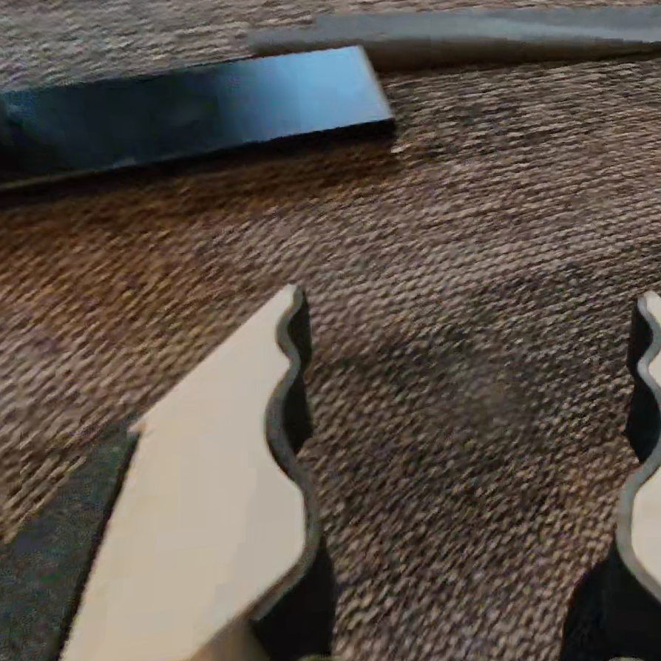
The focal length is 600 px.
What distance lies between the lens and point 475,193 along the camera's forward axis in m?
0.460

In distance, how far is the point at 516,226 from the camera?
1.466 feet

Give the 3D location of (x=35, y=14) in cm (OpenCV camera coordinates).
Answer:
(-20.4, -23.4, 52.3)

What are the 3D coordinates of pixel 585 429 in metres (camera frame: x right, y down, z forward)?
(0.177, 0.068, 0.378)

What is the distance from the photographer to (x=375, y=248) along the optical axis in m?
0.438

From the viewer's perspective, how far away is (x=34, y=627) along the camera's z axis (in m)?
0.073

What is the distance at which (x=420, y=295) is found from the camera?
42.2 cm

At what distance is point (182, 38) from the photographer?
51.8cm

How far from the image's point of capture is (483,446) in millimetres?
376

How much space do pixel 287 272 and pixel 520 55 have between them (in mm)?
303

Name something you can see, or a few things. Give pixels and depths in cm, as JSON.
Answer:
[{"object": "brown woven carpet", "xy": [460, 182], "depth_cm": 46.3}, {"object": "long dark grey fabric strip", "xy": [653, 25], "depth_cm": 54.6}, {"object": "flat black metal bar", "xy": [200, 110], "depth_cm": 45.4}]

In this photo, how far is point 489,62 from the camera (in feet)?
1.705
